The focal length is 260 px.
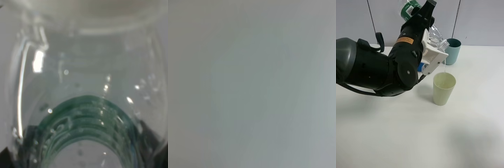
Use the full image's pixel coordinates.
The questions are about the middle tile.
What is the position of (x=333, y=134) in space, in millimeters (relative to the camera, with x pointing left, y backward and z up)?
(-85, -267, -53)

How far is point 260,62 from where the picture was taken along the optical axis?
305mm

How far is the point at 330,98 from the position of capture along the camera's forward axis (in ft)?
0.944

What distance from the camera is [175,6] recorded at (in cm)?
34.2

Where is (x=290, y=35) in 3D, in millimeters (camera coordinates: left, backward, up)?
(-49, -328, 63)

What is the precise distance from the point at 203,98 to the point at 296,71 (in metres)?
0.110

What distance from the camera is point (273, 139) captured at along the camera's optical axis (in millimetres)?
261

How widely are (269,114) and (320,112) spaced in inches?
2.18

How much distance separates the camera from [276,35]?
0.327 meters

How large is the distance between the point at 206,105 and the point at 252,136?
0.058 m

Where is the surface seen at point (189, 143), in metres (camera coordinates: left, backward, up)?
(0.059, -0.255, -0.057)

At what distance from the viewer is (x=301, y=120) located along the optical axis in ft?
0.895

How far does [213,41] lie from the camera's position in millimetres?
316

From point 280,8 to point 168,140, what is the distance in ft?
0.713

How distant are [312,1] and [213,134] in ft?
0.756

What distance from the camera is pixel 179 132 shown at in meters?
0.260

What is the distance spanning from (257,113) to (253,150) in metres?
0.039

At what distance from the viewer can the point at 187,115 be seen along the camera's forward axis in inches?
10.59
